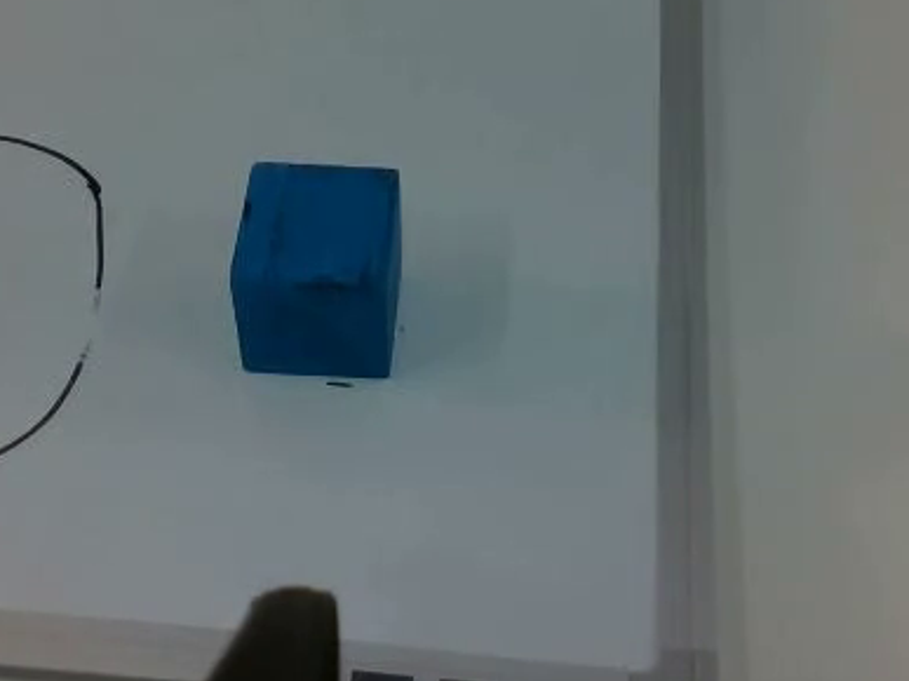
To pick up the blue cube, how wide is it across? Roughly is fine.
About 5 cm
